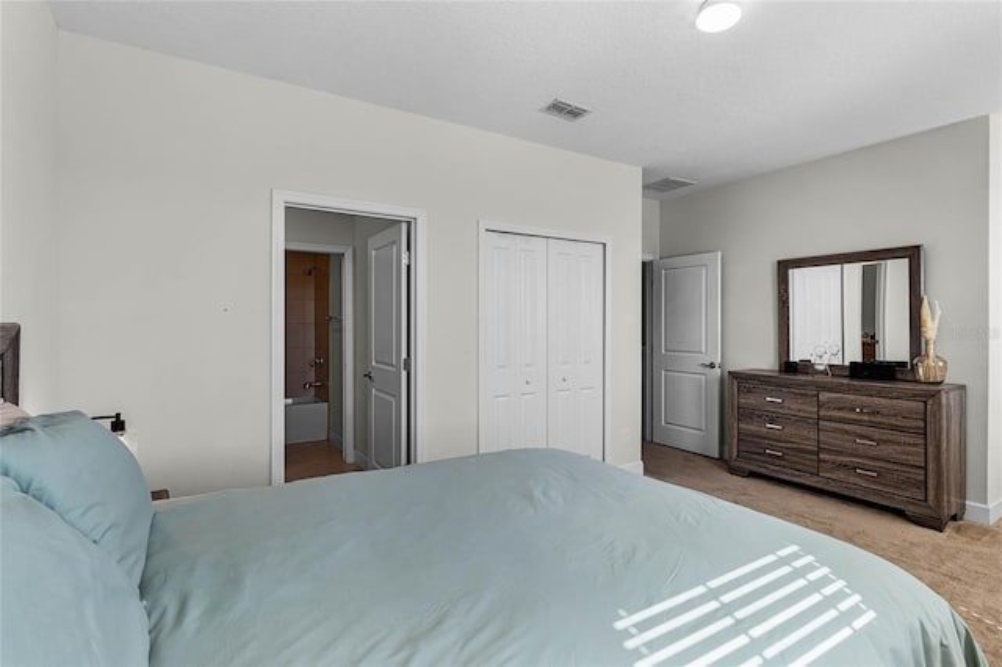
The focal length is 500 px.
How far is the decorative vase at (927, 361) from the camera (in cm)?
343.6
